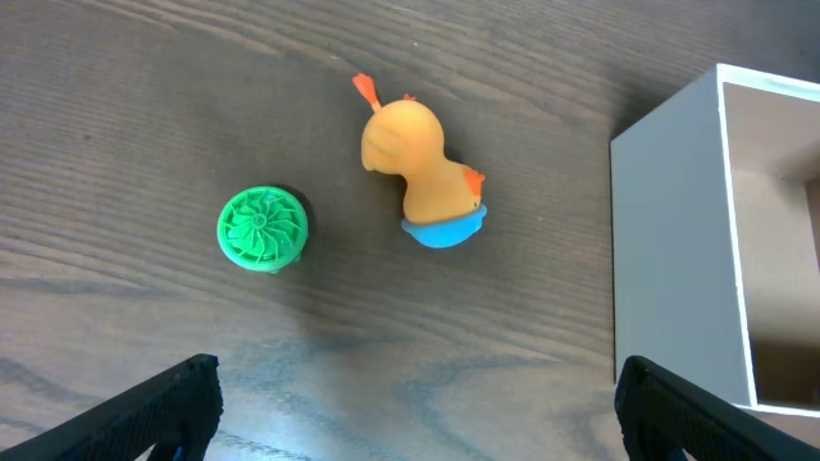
Query: what move in the camera's directions, left/right, up/down and forward/back, gets the orange duck toy at column 402, row 138 to where the green round toy at column 263, row 217 is? Report lengths in cm.
Result: left: 8.2 centimeters, then down: 4.7 centimeters, then back: 0.7 centimeters
Query: The green round toy at column 263, row 217 narrower than 2 centimeters? Yes or no?
Result: no
